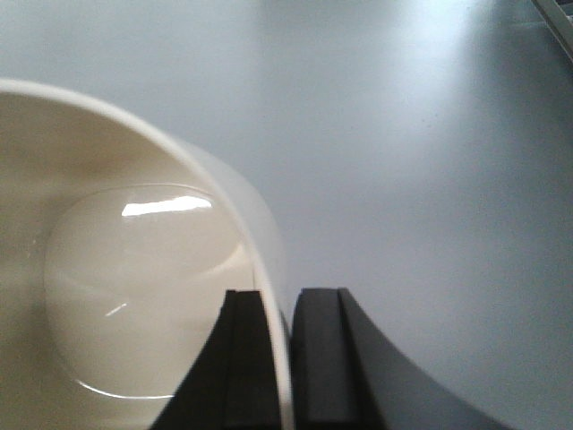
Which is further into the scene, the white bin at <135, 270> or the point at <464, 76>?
the point at <464, 76>
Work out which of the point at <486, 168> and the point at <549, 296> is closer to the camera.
the point at <549, 296>
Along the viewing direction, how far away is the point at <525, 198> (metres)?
approx. 1.23 m
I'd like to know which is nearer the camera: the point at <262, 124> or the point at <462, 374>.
the point at <462, 374>
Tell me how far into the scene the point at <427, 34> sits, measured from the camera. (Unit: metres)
approx. 1.78 m
